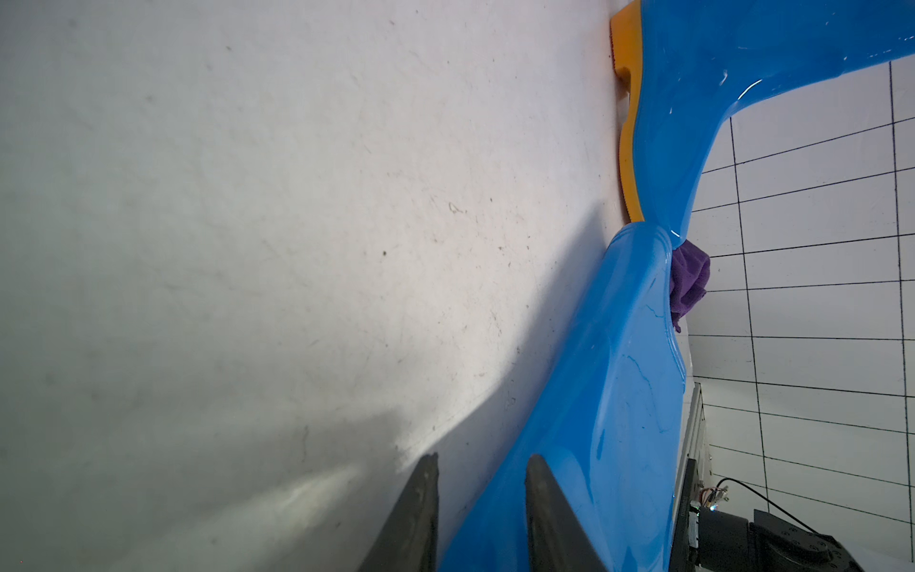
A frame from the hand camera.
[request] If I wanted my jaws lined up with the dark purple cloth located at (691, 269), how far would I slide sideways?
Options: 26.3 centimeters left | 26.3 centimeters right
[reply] 26.3 centimeters right
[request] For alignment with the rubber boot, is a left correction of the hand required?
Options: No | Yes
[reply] No
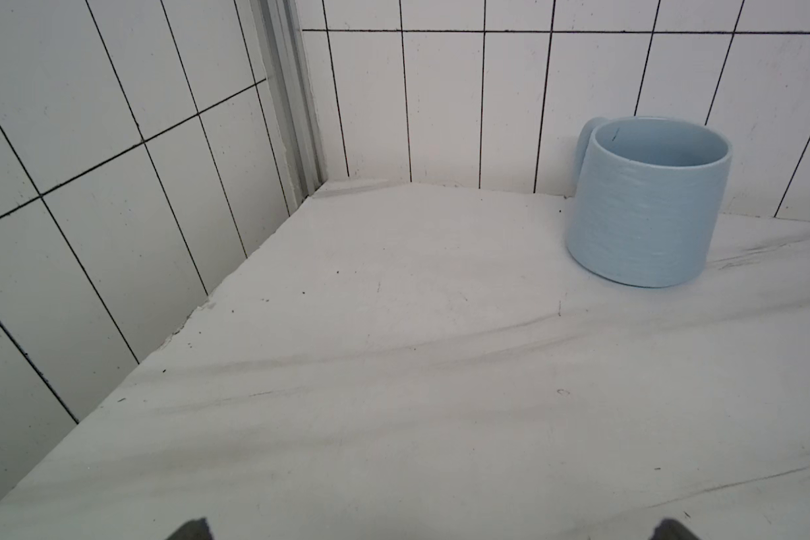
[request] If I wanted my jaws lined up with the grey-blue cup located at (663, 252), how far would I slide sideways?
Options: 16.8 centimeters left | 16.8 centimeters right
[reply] 16.8 centimeters right
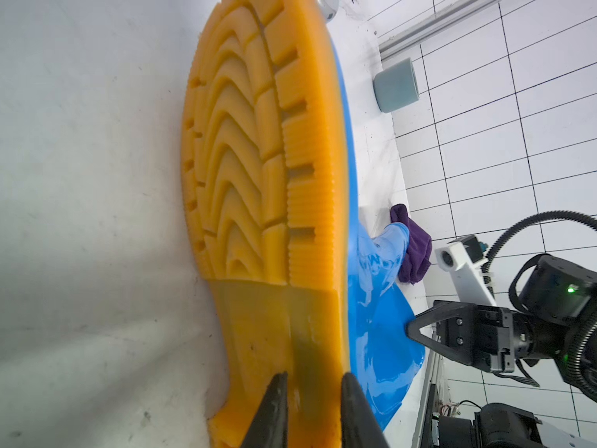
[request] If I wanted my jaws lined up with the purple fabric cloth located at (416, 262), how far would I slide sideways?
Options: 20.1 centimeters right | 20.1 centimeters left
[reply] 20.1 centimeters right
